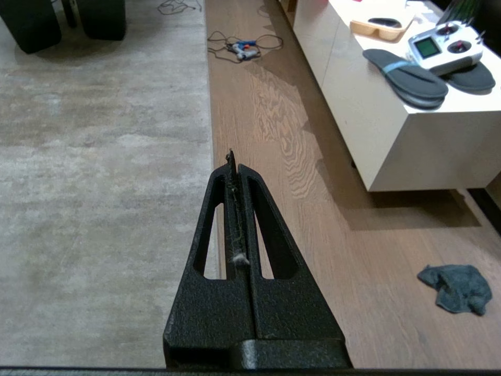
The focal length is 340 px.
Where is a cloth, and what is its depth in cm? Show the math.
Pixel: (455, 288)
Opposite edges: (452, 313), (456, 265)
Size in the image = √((456 − 452)² + (313 − 265)²) = 48 px
Actual size ≈ 13.1 cm
Depth = focal length × actual size ÷ size in the image = 340 × 13.1 ÷ 48 = 92.8 cm
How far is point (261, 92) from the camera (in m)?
1.583
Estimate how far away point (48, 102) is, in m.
1.524
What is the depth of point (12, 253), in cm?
102.5
